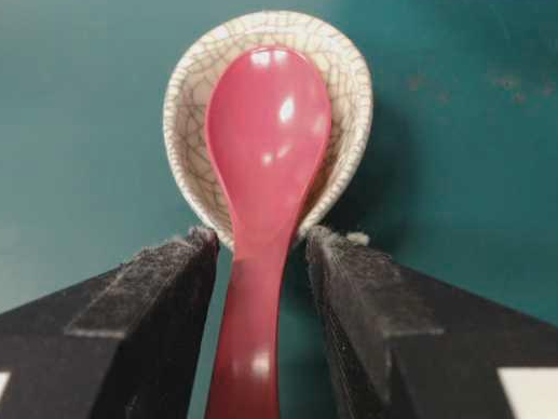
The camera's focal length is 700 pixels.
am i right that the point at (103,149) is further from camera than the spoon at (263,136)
yep
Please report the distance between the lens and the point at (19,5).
27.9 cm
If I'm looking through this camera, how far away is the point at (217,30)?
22.0 cm
